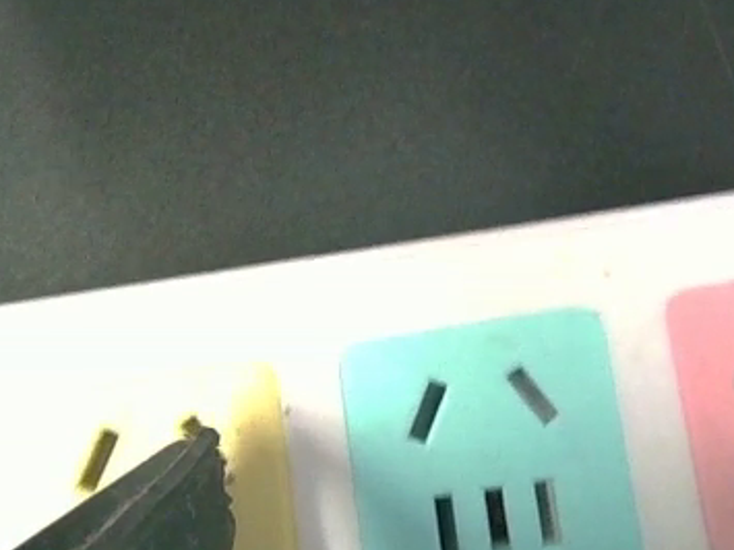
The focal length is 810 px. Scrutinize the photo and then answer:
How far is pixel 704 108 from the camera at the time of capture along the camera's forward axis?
128 mm

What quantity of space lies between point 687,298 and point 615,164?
38mm

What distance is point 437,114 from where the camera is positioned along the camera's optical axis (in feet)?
0.445

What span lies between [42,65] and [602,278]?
10.6cm

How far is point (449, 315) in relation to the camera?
0.104m

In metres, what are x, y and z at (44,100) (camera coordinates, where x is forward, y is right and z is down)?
(0.148, -0.056, -0.031)

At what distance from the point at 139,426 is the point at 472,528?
0.044m

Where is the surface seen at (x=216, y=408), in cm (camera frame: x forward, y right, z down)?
(10.8, -1.9, 1.7)

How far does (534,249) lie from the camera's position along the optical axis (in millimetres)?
103

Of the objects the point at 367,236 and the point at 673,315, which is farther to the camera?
the point at 367,236

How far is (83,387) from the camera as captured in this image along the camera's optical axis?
111 millimetres

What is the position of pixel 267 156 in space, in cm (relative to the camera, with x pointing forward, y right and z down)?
(14.0, -1.7, -2.0)

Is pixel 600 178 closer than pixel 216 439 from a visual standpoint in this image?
No

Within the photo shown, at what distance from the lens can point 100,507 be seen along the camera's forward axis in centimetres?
7.9

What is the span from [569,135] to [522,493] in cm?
6.1

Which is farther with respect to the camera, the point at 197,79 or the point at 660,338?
the point at 197,79

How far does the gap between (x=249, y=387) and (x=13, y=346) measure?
0.032m

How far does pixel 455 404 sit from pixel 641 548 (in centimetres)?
2.8

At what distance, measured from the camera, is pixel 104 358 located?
0.111 m

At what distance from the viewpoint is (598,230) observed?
102 millimetres

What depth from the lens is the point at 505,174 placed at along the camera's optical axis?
0.436ft
